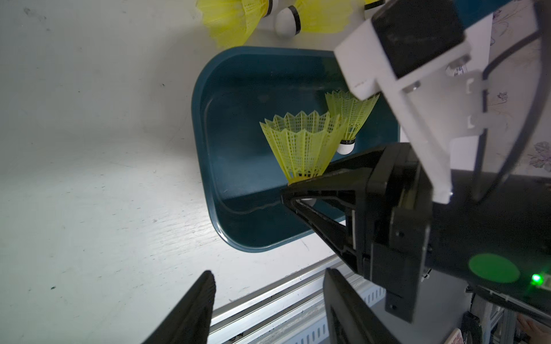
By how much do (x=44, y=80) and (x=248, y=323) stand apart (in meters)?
0.313

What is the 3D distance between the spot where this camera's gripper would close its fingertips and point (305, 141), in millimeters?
95

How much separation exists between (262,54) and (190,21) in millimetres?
88

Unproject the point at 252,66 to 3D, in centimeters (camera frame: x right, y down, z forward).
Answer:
(-1.8, -8.7, 17.2)

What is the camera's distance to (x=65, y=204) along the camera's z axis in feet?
0.530

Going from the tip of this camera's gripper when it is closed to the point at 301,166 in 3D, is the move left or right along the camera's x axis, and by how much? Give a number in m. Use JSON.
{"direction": "right", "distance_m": 0.024}

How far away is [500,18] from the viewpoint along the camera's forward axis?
497mm

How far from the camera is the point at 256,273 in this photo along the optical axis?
0.832 feet

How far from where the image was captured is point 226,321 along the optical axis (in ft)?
0.794

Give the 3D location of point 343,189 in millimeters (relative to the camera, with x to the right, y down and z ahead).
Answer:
(46, 12, 124)

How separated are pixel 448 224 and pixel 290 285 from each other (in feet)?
0.758

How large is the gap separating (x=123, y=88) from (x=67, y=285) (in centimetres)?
17.0

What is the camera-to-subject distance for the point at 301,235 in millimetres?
191

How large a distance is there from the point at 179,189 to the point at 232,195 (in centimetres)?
5.6

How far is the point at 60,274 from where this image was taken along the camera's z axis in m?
0.166

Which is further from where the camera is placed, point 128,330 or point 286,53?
point 128,330

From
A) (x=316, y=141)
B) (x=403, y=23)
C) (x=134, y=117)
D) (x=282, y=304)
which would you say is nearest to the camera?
(x=403, y=23)

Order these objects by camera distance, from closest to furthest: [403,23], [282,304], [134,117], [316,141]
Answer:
1. [403,23]
2. [316,141]
3. [134,117]
4. [282,304]

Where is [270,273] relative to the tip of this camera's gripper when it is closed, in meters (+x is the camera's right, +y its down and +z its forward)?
(-0.003, 0.083, 0.168)

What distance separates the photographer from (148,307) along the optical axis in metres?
0.201

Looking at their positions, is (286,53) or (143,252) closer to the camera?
(286,53)

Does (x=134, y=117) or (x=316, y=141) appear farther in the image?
(x=134, y=117)

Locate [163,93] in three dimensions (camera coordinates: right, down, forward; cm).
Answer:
(-10.3, -6.8, 18.2)

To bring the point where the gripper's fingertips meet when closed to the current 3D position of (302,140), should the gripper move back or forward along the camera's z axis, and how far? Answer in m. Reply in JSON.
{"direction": "forward", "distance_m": 0.057}

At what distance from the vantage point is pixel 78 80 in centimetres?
15.6

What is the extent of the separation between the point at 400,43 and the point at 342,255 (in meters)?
0.122

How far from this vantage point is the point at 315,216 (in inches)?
6.01
